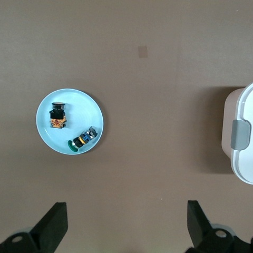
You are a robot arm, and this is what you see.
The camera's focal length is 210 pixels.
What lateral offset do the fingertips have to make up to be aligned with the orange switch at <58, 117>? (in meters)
The lateral shift required before the jaws line up with the orange switch at <58, 117> is 0.213 meters to the left.

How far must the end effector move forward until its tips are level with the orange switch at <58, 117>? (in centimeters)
Looking down the gripper's axis, the fingertips are behind the orange switch at <58, 117> by 38.9 centimeters.

